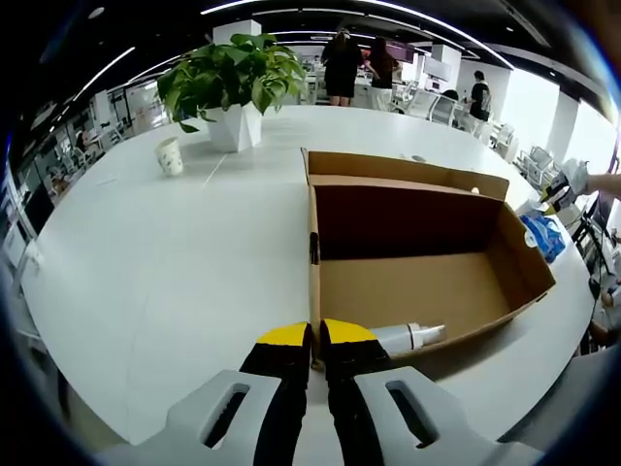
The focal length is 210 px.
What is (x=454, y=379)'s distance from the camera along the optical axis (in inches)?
5.36

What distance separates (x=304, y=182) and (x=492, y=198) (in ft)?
1.03

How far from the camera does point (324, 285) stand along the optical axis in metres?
0.21

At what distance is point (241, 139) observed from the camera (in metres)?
0.44

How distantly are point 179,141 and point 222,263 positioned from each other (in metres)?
0.64

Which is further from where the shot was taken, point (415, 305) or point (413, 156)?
point (413, 156)

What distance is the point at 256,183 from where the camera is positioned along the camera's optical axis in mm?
362

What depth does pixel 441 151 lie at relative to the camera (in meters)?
0.55

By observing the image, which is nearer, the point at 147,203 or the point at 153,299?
the point at 153,299

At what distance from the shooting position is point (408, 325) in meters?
0.16

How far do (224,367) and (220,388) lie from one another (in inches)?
5.59

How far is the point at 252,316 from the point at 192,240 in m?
0.15

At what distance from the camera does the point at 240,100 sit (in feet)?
1.15

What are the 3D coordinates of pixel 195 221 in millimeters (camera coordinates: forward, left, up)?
(287, 196, 15)

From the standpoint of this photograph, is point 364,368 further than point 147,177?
No

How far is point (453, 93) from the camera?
2.02m

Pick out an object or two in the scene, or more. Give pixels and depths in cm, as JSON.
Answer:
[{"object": "paper cup", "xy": [170, 155], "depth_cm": 35.7}, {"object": "white spray bottle", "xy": [408, 337], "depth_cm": 15.1}, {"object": "shoe box", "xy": [418, 282], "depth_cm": 22.0}, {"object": "potted plant", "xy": [233, 83], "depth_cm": 31.1}]

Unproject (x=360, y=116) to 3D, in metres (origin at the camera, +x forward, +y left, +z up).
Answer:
(0.758, -0.181, 0.488)
